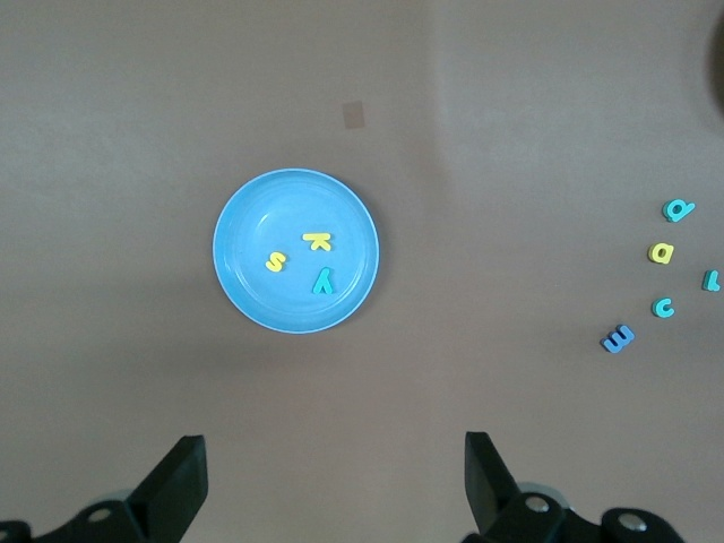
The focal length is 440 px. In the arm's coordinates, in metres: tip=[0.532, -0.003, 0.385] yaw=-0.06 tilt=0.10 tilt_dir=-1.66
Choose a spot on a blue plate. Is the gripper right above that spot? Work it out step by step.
Blue plate: pixel (295, 236)
Where the gripper would land: (357, 269)
Gap right in the picture ≈ -0.075 m
Gap up in the picture ≈ 0.042 m
Picture right, in the arm's axes = (cos(yaw), sin(yaw)) = (cos(-0.06), sin(-0.06)) = (0.998, -0.060)
Picture up, in the arm's axes = (-sin(yaw), cos(yaw)) = (0.060, 0.998)
Move = gap right × picture right + gap up × picture up = -0.075 × (0.998, -0.060) + 0.042 × (0.060, 0.998) = (-0.072, 0.046) m
New position = tip + move = (0.532, -0.003) + (-0.072, 0.046) = (0.460, 0.043) m
Distance to move = √((-0.072)² + 0.046²) = 0.085 m
Lined up (within 0.02 m)? 0.085 ≥ 0.02, so no
